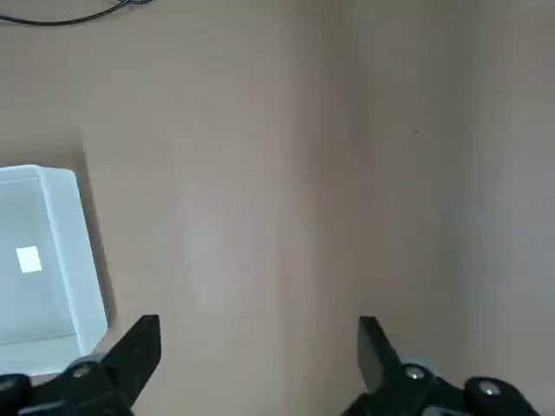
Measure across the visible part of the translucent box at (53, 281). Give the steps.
Physical size ≈ 31.5 cm
Opposite edges: (53, 168), (53, 372)
Size in pixels = 372 − 168 = 204 px
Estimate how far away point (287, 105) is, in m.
0.572
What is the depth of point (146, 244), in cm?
59.8
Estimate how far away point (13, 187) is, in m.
0.573
